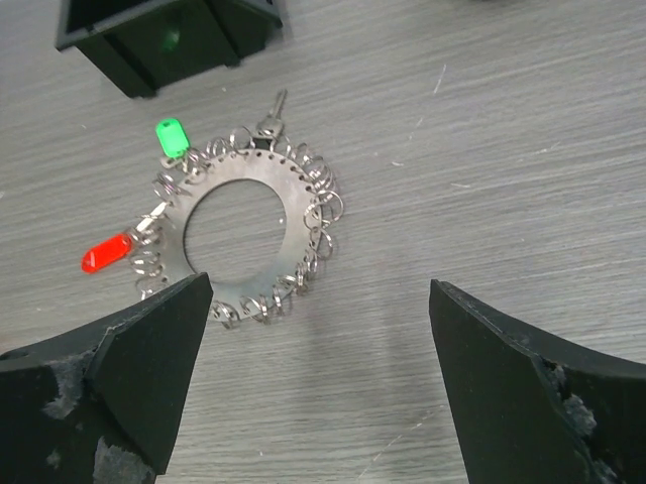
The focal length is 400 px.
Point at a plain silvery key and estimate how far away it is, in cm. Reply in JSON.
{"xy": [271, 128], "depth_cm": 32.7}
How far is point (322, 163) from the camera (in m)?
0.303
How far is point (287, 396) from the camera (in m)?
0.249
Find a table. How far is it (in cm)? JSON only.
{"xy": [333, 383], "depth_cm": 24.5}
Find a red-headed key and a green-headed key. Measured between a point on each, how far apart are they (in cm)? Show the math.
Red-headed key: at (106, 253), depth ≈ 32.2 cm
Green-headed key: at (173, 136), depth ≈ 34.7 cm
Offset across the image ≈ 11.2 cm
Depth offset = 34.7 - 32.2 = 2.5 cm
Total distance = √(offset across the image² + depth offset²) = √(11.2² + 2.5²) = 11.5 cm
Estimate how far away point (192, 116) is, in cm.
35.7
